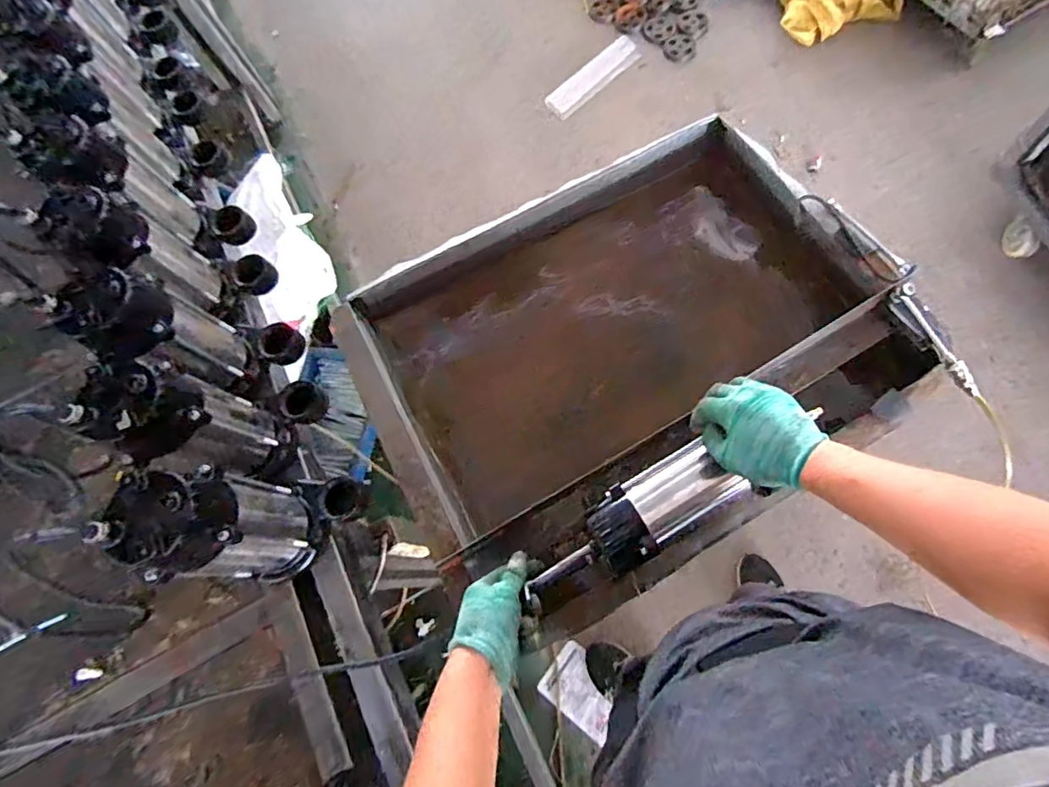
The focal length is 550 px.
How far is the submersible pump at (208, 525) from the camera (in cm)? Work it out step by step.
Opposite edges: (91, 519), (358, 516)
Real size ≈ 29.2 cm
Apparent size = √((358 - 91)² + (519 - 516)²) = 267 px
Distance from the camera = focal length × real size / apparent size = 550 × 29.2 / 267 = 60.1 cm
